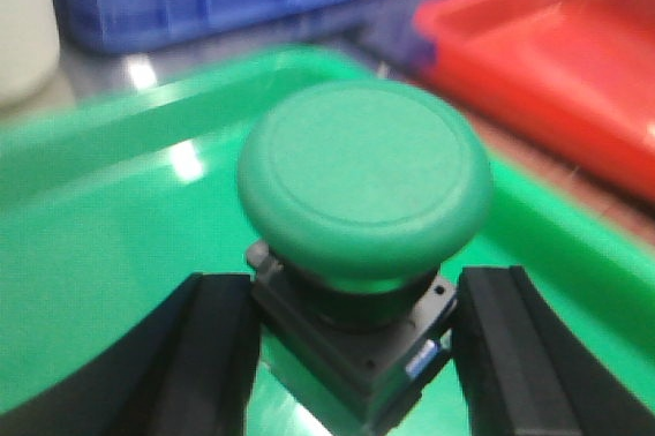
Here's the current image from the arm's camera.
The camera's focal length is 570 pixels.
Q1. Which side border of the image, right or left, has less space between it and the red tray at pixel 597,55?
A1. right

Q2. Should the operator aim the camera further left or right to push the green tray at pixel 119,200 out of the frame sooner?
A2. right

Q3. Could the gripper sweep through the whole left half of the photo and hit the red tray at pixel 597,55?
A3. no

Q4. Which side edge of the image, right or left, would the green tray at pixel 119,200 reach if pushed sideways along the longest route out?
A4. right

